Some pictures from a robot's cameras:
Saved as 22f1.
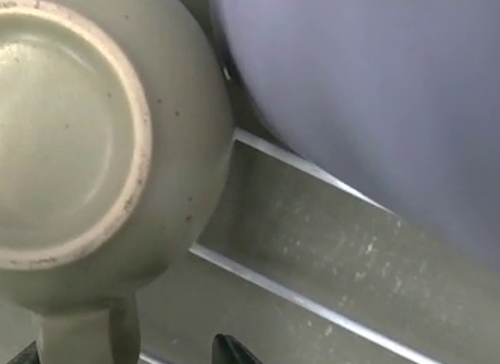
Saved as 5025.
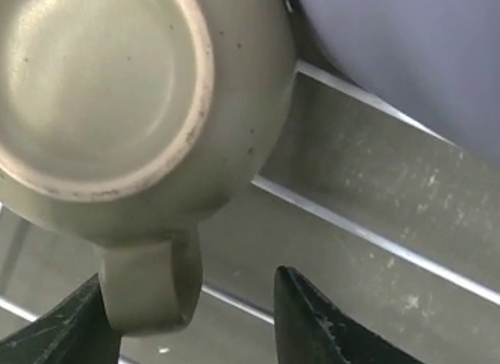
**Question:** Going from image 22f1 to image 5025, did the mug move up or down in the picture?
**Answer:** up

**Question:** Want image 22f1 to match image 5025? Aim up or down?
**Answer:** down

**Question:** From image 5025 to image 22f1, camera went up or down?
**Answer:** up

